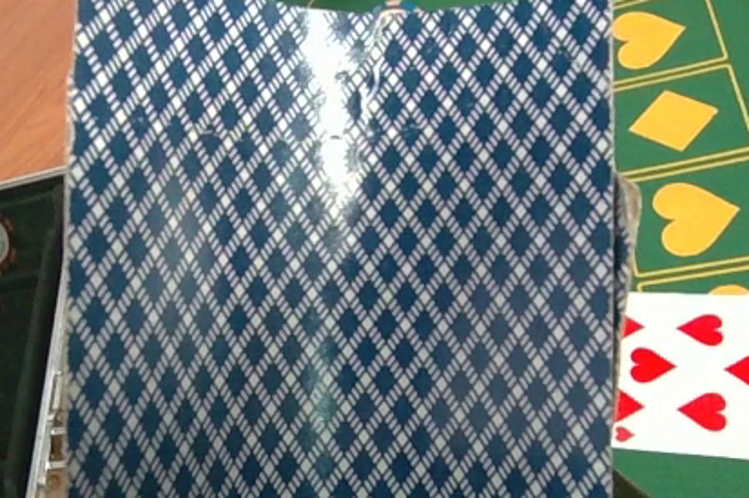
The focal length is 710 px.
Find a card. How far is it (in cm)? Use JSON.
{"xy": [728, 375], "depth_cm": 24.7}
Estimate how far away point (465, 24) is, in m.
0.074
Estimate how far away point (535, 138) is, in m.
0.071
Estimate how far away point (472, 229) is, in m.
0.070
